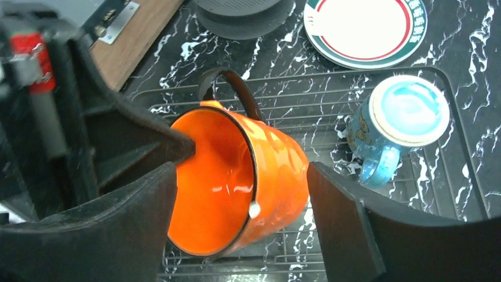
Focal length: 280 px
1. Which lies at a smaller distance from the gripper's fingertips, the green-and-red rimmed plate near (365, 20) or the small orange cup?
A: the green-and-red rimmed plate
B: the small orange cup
B: the small orange cup
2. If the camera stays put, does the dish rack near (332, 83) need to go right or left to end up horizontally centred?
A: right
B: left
B: left
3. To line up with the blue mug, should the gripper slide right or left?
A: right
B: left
A: right
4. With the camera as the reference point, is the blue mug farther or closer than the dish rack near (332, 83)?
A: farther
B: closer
B: closer
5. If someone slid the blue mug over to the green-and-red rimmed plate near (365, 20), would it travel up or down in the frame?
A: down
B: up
B: up
